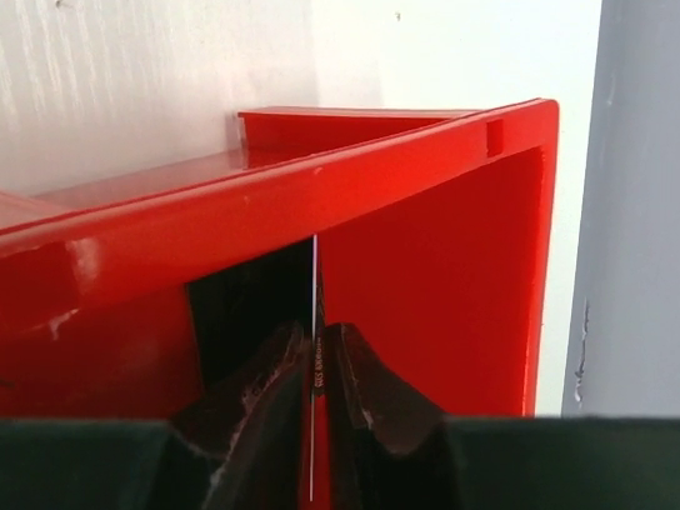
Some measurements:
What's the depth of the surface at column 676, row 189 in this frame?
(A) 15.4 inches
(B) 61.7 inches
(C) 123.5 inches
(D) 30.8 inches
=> (A)
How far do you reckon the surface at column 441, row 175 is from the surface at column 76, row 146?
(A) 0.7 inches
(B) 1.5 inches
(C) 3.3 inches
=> (C)
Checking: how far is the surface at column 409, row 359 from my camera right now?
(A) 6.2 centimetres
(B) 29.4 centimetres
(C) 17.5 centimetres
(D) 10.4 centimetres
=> (C)
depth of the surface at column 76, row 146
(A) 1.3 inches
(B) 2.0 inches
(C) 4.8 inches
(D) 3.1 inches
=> (C)
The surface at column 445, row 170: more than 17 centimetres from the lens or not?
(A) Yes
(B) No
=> (B)
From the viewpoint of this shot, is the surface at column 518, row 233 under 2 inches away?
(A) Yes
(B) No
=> (B)
